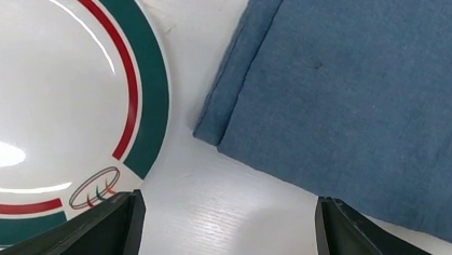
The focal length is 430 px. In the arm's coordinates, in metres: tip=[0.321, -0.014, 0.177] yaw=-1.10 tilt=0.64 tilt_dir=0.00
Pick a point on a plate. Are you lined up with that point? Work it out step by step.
Plate: at (33, 88)
Spot straight below the gripper: (165, 116)
Error right in the image ≈ -0.080 m
Error up in the image ≈ 0.021 m
Image right, in the arm's axes = (cos(yaw), sin(yaw)) = (cos(-1.10), sin(-1.10)) = (0.454, -0.891)
Image up, in the arm's axes = (-sin(yaw), cos(yaw)) = (0.891, 0.454)
Move = error right × image right + error up × image up = -0.080 × (0.454, -0.891) + 0.021 × (0.891, 0.454) = (-0.018, 0.081) m
Goal = tip + move = (0.321, -0.014) + (-0.018, 0.081) = (0.303, 0.067) m
Length of the move = √((-0.018)² + 0.081²) = 0.083 m
Lined up (within 0.02 m)? 0.083 ≥ 0.02, so no
